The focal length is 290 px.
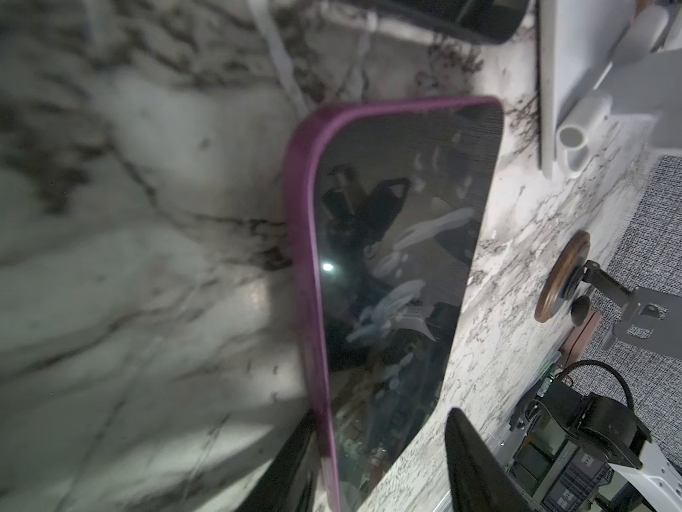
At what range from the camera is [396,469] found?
0.17 meters

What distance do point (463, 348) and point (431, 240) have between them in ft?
0.37

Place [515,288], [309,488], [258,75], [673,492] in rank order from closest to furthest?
[258,75] → [309,488] → [515,288] → [673,492]

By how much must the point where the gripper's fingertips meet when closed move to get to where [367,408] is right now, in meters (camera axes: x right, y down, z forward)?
(-0.003, -0.006, 0.001)

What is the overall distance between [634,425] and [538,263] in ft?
1.40

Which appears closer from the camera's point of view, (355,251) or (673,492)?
(355,251)

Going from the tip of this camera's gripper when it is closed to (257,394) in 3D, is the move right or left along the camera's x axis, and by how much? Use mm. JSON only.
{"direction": "left", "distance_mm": 34}

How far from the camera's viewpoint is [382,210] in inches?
2.46

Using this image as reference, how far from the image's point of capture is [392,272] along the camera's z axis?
7.4cm

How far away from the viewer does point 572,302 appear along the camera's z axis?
1.277ft

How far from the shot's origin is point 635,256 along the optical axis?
55.1cm

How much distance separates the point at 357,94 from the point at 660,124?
108 mm

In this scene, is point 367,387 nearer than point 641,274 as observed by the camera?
Yes

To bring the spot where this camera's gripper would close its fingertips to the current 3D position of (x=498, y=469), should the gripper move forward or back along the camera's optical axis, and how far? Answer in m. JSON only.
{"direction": "back", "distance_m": 0.028}

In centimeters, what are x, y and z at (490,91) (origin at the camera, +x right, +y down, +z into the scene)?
(4.8, -4.9, 8.6)

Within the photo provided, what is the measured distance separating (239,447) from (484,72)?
0.12m

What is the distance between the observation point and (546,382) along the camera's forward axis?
18.82 inches

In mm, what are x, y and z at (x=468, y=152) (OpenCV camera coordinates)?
(34, -26, 73)

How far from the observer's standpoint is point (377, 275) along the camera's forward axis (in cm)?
7.0

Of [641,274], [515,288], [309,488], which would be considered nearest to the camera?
[309,488]

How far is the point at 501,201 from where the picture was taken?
120mm

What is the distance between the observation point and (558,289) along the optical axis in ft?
0.76

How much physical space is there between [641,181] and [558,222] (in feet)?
1.19

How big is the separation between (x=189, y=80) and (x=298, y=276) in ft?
0.12

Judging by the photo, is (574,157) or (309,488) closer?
(309,488)

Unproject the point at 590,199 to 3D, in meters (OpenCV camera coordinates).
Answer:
(0.216, -0.046, 0.221)

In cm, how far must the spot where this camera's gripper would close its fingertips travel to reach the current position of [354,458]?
1.8
